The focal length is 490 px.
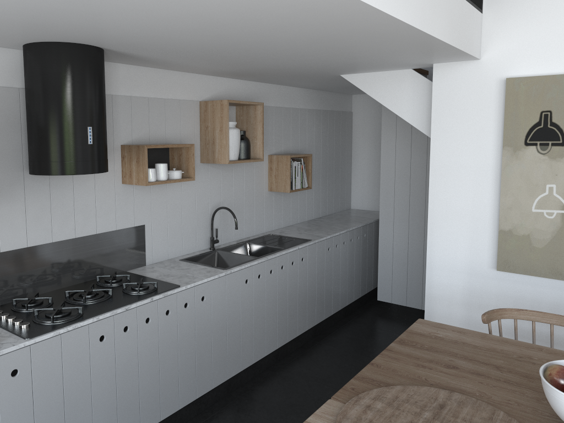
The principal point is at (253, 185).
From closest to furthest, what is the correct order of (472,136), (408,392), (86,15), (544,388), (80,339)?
(544,388), (408,392), (86,15), (80,339), (472,136)

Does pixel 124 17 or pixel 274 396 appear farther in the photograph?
pixel 274 396

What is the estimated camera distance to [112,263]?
3.25m

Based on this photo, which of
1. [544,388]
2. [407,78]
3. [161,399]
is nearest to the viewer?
[544,388]

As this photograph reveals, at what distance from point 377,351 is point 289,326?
780mm

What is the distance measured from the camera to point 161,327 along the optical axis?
287 centimetres

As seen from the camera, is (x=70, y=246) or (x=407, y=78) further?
(x=407, y=78)

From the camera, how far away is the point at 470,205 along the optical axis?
10.7 feet

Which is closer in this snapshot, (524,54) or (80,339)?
(80,339)

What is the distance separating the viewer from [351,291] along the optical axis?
4.90 metres

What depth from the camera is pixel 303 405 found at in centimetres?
328

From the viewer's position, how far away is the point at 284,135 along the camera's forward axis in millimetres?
4789

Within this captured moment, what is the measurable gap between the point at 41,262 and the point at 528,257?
2950 millimetres

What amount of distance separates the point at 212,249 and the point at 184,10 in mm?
2400

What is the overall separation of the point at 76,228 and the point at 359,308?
10.5 ft

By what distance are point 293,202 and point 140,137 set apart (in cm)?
209

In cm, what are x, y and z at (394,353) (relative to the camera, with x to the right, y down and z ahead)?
(60, 72, 207)

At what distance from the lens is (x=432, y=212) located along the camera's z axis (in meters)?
3.41

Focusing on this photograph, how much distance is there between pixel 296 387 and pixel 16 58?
283 cm

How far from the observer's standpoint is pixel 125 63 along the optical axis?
10.5 feet

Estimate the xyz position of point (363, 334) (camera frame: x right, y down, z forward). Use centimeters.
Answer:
(100, 136, 443)

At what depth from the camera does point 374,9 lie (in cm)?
185

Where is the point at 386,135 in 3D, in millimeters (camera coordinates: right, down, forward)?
(1314, -491, 4812)
